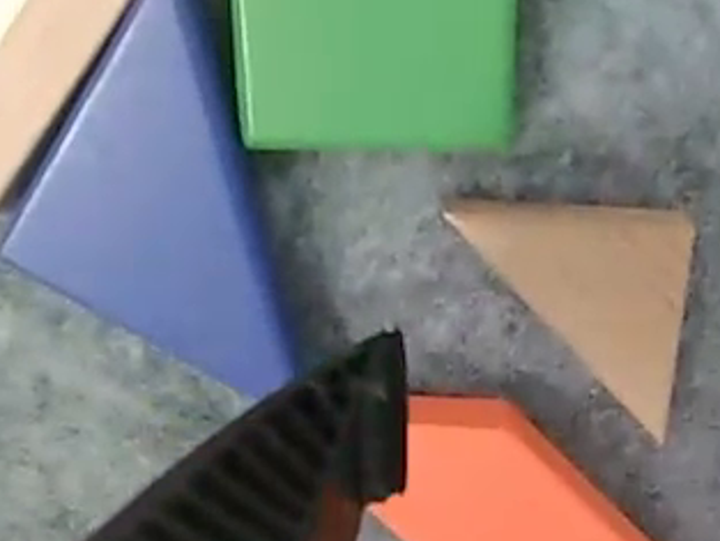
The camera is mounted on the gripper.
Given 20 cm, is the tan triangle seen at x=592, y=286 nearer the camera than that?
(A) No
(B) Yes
B
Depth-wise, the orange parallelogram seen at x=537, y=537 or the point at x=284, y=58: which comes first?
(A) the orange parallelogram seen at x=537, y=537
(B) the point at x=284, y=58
B
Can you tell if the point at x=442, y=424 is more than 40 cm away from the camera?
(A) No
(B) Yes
A
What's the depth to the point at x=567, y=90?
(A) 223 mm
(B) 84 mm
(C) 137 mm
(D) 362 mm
C
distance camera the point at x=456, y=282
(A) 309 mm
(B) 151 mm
B
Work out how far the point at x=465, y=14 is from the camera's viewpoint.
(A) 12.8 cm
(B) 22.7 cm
A
